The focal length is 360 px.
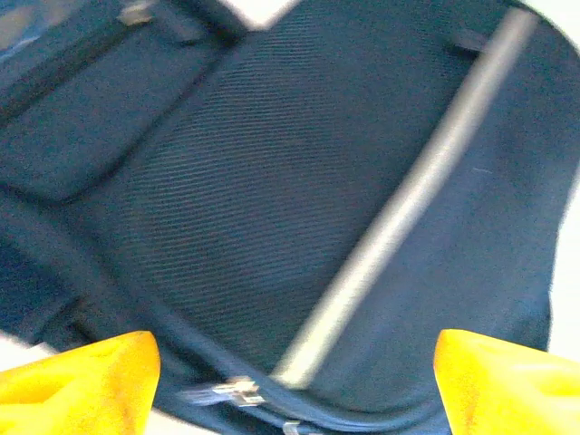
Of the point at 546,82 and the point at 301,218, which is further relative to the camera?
the point at 546,82

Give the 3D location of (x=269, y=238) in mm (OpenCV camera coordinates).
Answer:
(-8, 9, 144)

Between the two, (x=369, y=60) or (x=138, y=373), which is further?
(x=369, y=60)

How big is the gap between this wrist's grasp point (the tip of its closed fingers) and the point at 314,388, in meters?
0.05

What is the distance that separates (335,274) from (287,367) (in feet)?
0.13

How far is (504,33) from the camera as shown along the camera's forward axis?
190 mm

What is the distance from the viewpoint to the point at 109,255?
150mm

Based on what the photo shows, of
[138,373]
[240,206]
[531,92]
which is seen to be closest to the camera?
[138,373]

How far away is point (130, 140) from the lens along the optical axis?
0.525 ft

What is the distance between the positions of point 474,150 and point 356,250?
0.08 m

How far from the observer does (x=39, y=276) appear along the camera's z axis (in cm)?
15.2

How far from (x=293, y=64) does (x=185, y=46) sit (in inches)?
2.13

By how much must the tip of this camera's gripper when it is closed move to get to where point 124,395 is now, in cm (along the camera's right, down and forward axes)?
(-3.8, 0.4, -1.6)

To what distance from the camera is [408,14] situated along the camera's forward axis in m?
0.19

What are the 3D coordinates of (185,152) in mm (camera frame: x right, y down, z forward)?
(-45, -28, 153)

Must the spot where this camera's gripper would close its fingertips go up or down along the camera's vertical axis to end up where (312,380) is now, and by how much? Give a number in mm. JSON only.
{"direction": "down", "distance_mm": 27}

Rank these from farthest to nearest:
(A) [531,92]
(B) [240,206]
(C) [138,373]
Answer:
(A) [531,92] → (B) [240,206] → (C) [138,373]

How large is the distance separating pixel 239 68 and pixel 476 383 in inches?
6.16

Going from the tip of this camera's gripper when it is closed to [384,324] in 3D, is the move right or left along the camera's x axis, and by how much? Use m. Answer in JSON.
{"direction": "right", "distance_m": 0.037}

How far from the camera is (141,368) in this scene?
0.09m

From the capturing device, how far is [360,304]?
0.473ft

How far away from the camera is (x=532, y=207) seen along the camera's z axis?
0.577ft

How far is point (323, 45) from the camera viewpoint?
0.18 m

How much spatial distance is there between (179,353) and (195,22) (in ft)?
0.52

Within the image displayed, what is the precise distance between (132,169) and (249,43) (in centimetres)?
8.4

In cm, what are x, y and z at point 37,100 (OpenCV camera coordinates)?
(-11.3, -5.2, 15.7)

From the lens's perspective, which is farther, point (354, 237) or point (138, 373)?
point (354, 237)
